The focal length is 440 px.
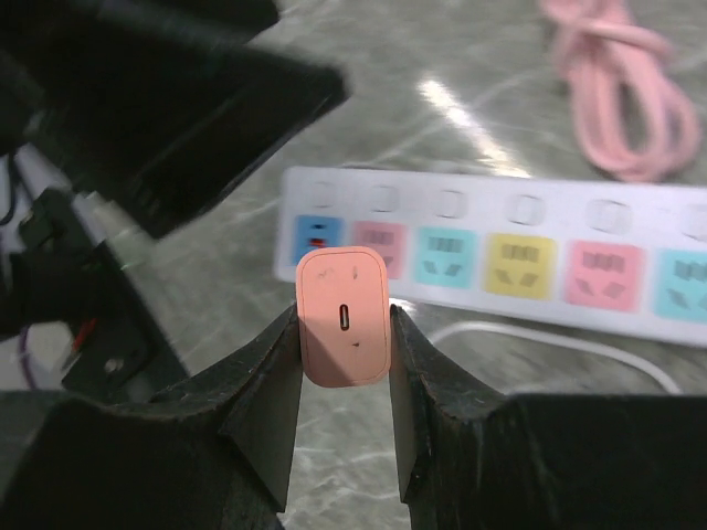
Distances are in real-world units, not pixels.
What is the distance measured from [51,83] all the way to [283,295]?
23.5 centimetres

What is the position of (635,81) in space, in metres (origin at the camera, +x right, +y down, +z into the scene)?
(0.136, -0.090, 0.213)

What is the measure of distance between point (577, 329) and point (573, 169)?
0.095 meters

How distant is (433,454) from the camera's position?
6.4 centimetres

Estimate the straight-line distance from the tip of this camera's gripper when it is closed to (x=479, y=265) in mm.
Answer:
124

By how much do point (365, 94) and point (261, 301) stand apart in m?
0.172

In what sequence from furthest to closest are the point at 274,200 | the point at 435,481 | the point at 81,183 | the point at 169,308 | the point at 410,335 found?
the point at 169,308, the point at 274,200, the point at 81,183, the point at 410,335, the point at 435,481

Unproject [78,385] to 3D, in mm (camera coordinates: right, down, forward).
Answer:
(-263, 115, 400)

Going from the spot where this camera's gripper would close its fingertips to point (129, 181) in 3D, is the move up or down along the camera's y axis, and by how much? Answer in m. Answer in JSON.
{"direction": "up", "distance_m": 0.042}

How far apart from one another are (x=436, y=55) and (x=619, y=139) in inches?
4.97

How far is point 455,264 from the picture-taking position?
253 mm

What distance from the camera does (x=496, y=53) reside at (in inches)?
10.80

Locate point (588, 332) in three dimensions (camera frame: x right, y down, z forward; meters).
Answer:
(0.133, 0.041, 0.254)

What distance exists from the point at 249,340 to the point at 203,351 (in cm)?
4.7

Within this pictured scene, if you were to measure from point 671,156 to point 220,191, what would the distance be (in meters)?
0.235

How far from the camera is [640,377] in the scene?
0.802 ft

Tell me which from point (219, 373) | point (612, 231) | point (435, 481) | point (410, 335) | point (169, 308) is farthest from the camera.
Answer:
point (169, 308)

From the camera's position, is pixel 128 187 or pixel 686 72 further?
pixel 686 72

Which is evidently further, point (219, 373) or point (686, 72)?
point (686, 72)

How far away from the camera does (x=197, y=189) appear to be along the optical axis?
14.3 centimetres

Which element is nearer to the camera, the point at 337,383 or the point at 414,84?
the point at 337,383

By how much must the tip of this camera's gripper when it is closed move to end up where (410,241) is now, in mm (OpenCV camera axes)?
(35, -31, 114)

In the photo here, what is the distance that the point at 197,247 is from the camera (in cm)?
36.0

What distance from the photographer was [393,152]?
0.979 ft

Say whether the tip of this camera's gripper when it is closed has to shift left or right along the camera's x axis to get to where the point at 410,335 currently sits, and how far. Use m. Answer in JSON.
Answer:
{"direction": "right", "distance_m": 0.018}

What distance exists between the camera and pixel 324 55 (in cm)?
31.8

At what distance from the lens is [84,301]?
1.229ft
